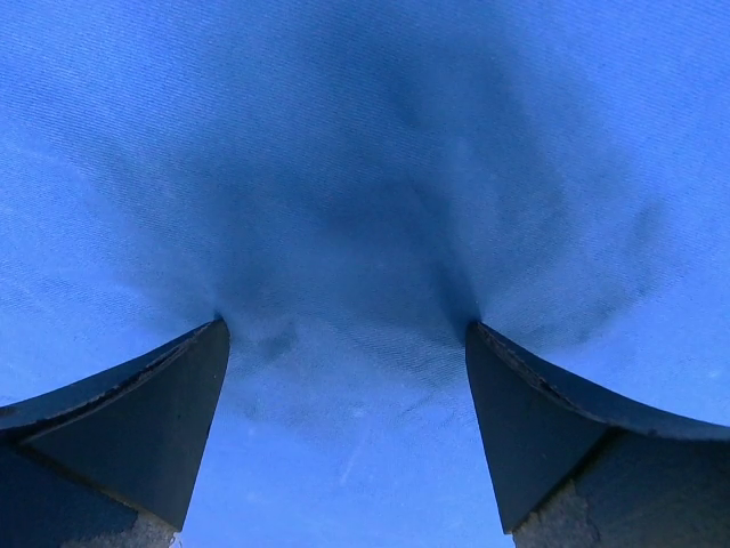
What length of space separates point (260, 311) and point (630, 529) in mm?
116

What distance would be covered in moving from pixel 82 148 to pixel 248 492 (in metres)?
0.165

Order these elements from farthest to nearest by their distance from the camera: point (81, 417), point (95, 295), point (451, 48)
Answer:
1. point (95, 295)
2. point (451, 48)
3. point (81, 417)

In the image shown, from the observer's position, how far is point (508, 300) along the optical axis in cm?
14.3

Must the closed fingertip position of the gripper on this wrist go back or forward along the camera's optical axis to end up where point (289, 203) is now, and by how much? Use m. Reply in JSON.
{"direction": "back", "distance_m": 0.021}

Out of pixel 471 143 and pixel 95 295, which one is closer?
pixel 471 143

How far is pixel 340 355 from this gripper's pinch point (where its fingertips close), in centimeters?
1.4

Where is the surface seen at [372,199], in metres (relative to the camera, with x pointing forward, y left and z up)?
(0.125, -0.003, 0.022)

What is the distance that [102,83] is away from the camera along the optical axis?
0.371ft

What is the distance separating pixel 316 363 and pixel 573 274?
0.091 metres

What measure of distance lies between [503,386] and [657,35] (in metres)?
0.088

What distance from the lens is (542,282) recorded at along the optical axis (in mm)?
140

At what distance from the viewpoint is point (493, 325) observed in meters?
0.148

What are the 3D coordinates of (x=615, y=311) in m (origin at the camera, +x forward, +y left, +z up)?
(0.144, -0.082, -0.010)

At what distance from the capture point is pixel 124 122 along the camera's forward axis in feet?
0.388

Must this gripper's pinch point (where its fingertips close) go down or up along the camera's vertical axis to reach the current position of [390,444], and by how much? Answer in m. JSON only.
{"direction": "down", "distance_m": 0.051}

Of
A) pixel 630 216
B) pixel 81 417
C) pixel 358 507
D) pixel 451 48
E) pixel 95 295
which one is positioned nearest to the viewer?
pixel 81 417

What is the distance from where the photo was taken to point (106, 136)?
4.75 inches

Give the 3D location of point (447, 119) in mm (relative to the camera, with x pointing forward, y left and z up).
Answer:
(113, -22, 40)

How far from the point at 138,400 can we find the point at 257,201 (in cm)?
6.2

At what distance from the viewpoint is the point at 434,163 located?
0.120 m

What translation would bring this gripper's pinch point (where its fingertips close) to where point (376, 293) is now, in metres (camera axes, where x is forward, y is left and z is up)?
(-0.006, -0.010, 0.012)

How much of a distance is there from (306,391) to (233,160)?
0.090 metres

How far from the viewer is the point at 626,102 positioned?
0.359 feet

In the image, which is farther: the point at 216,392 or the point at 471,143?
the point at 216,392

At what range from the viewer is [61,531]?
0.071 meters

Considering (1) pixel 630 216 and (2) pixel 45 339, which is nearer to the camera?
(1) pixel 630 216
